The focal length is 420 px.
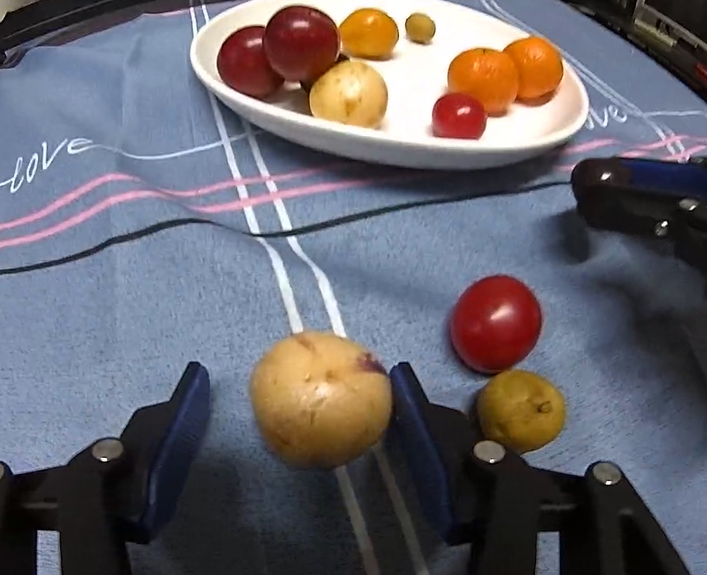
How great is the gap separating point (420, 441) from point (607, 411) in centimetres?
9.2

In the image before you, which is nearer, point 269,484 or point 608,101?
point 269,484

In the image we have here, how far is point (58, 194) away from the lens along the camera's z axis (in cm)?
16.3

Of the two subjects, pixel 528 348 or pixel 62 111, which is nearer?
pixel 528 348

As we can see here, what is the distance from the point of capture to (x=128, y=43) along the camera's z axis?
0.280m

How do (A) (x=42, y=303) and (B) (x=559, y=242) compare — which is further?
(B) (x=559, y=242)

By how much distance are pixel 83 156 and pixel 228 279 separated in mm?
112

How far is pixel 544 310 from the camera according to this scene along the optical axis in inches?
6.20

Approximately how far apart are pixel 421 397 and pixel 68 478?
0.276ft

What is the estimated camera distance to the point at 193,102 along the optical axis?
219 mm

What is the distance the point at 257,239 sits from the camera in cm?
16.1

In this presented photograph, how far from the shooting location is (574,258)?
17.4 centimetres

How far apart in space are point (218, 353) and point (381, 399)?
6.0cm

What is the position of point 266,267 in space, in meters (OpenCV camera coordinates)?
(-0.031, -0.007, 0.147)

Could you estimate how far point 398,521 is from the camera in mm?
108

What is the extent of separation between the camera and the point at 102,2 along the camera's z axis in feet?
0.949

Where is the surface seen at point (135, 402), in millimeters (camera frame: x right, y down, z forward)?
(-70, 39, 120)

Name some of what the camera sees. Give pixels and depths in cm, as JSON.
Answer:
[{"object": "red tomato", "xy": [497, 322], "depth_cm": 12.5}, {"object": "small yellowish fruit", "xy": [521, 410], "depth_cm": 10.9}, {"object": "pale yellow fruit", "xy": [321, 399], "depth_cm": 10.3}, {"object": "bench", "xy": [24, 308], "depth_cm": 13.3}]
